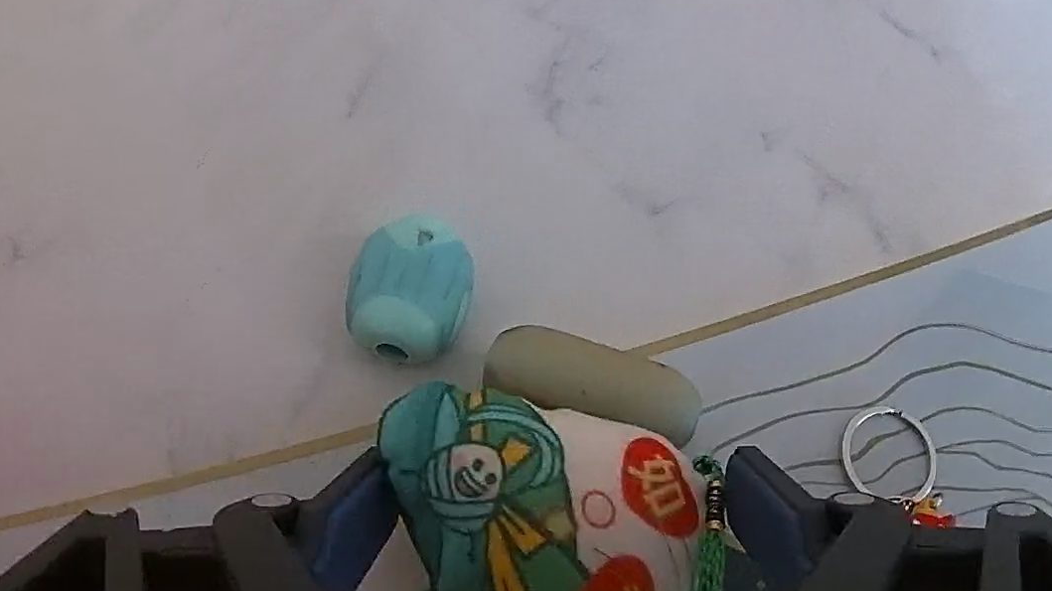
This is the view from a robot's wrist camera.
Which is safer from a crop that removes the bottom part of the photo, the teal ribbed toy or the white cloth sachet at 571,537?
Answer: the teal ribbed toy
Which direction should the teal ribbed toy be nudged, right or left, to bring it sideways toward the white cloth sachet at 571,537 in the picture?
Answer: right
Suppose someone mistakenly exchanged the positions of the teal ribbed toy and the white cloth sachet at 571,537. Would the white cloth sachet at 571,537 end up on the left or right of the teal ribbed toy from this camera's view?
Answer: left
